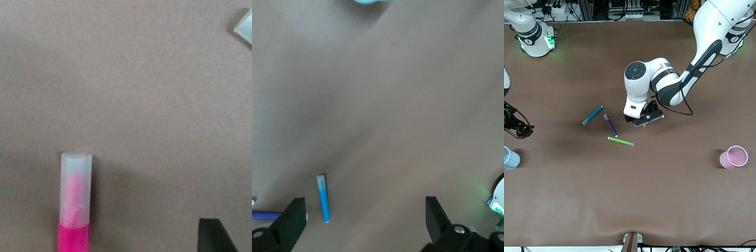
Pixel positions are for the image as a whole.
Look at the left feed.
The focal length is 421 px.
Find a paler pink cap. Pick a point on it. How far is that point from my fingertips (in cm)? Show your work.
Where the fingertips would meet: pixel (75, 243), depth ≈ 16.4 cm
Paler pink cap: pixel (75, 194), depth ≈ 20.7 cm
Ahead = object depth − fingertip depth = 20.7 − 16.4 = 4.3 cm
Right of the fingertips ≈ -0.3 cm
Down from the fingertips ≈ -0.8 cm
Straight-line distance = √(ahead² + right² + down²) = √(4.3² + (-0.3)² + (-0.8)²) = 4.4 cm
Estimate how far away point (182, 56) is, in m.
0.212
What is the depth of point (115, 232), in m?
0.219
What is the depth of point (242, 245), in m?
0.215
